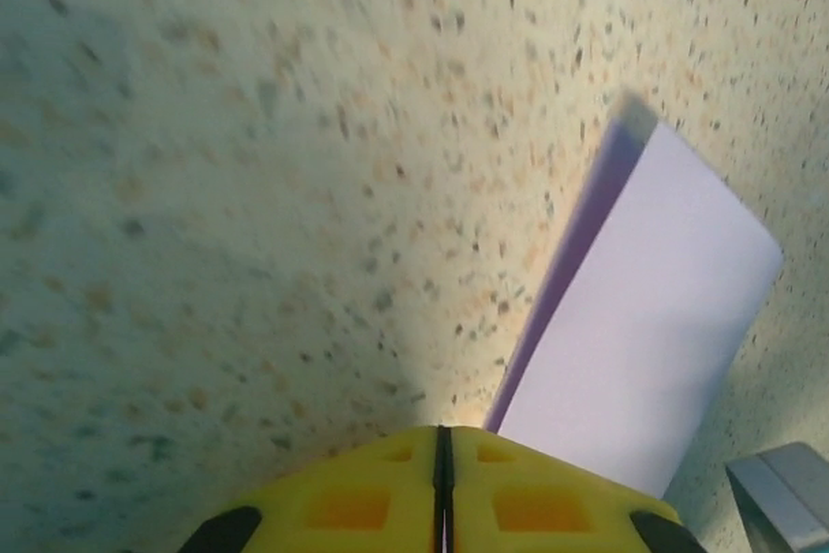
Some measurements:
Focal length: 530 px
[request] Say whether the sheet seen at [642, 327] is left of the gripper. (Y/N)
[reply] N
[request] Along the approach vector, what's the offset from the TCP to the sheet seen at [642, 327]?
[reply] 2 in
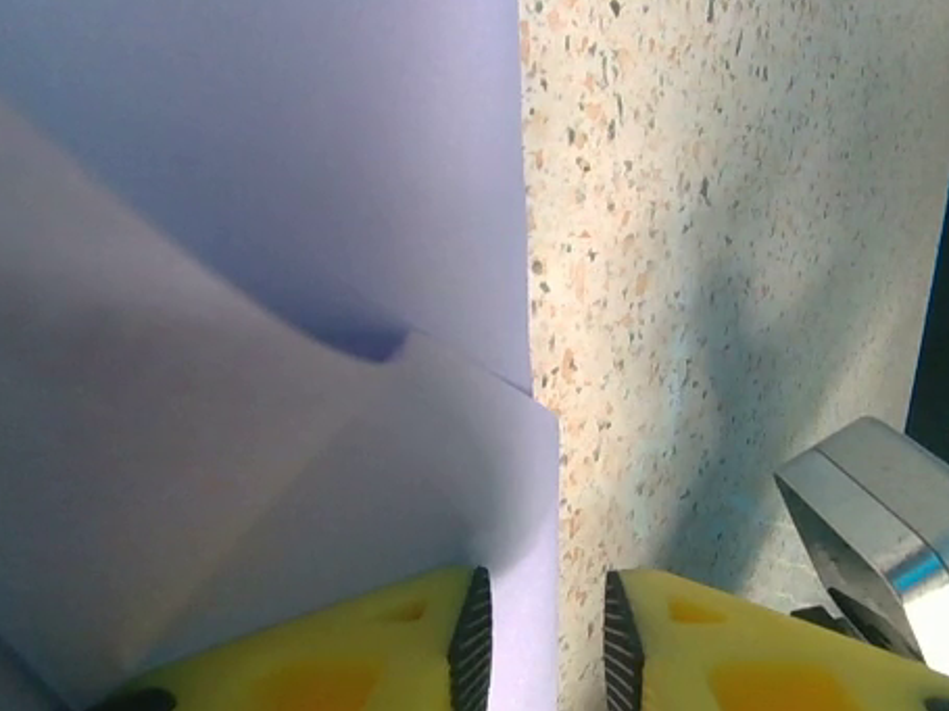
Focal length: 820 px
[request] Say whether the brushed metal block seen at [899, 530] is left of the gripper. (Y/N)
[reply] N
